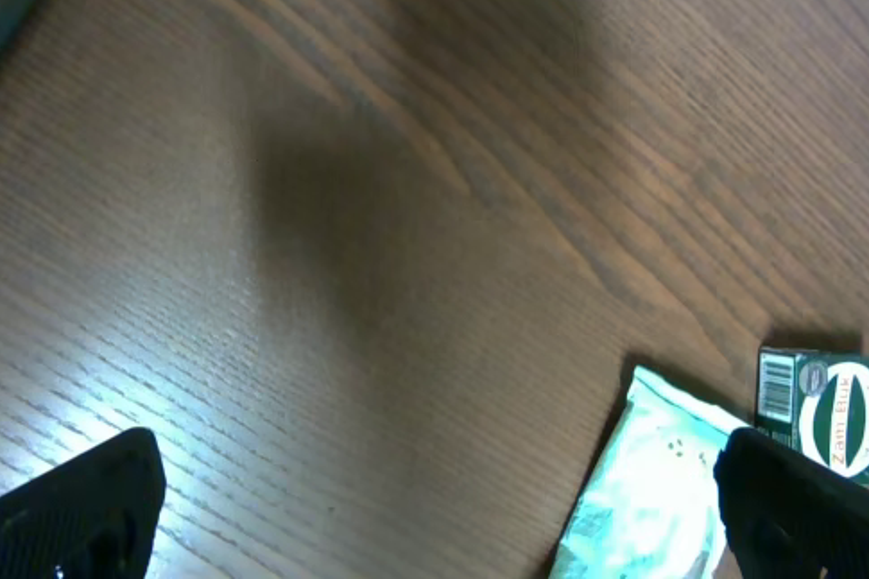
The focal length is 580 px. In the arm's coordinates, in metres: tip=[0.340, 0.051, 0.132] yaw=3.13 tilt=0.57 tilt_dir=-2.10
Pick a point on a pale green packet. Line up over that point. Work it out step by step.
Pale green packet: pixel (642, 531)
Spot straight below the gripper: (322, 350)
Error right in the image ≈ 0.129 m
Error up in the image ≈ -0.075 m
Image right, in the arm's axes = (cos(yaw), sin(yaw)) = (cos(3.13), sin(3.13)) = (-1.000, 0.012)
Image up, in the arm's axes = (-sin(yaw), cos(yaw)) = (-0.012, -1.000)
Move = error right × image right + error up × image up = 0.129 × (-1.000, 0.012) + (-0.075) × (-0.012, -1.000) = (-0.128, 0.077) m
Target = tip + move = (0.340, 0.051) + (-0.128, 0.077) = (0.212, 0.128) m
Distance to move = √((-0.128)² + 0.077²) = 0.149 m
Lined up to begin with (within 0.02 m)? 0.149 ≥ 0.02, so no
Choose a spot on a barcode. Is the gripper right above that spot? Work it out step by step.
Barcode: pixel (774, 398)
Spot straight below the gripper: (322, 350)
Error right in the image ≈ 0.214 m
Error up in the image ≈ -0.028 m
Image right, in the arm's axes = (cos(yaw), sin(yaw)) = (cos(3.13), sin(3.13)) = (-1.000, 0.012)
Image up, in the arm's axes = (-sin(yaw), cos(yaw)) = (-0.012, -1.000)
Move = error right × image right + error up × image up = 0.214 × (-1.000, 0.012) + (-0.028) × (-0.012, -1.000) = (-0.214, 0.031) m
Target = tip + move = (0.340, 0.051) + (-0.214, 0.031) = (0.126, 0.082) m
Distance to move = √((-0.214)² + 0.031²) = 0.216 m
Lined up (within 0.02 m)? 0.216 ≥ 0.02, so no
